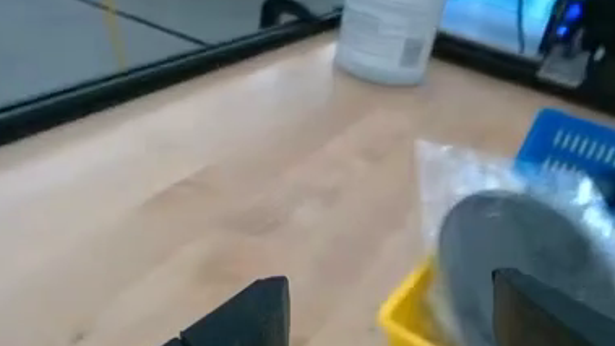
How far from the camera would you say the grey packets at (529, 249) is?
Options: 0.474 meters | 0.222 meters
0.222 meters
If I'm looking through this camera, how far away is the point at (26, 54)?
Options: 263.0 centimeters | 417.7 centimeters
263.0 centimeters
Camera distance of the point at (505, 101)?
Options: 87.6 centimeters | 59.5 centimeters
59.5 centimeters
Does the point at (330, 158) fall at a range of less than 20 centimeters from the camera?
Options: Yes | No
No
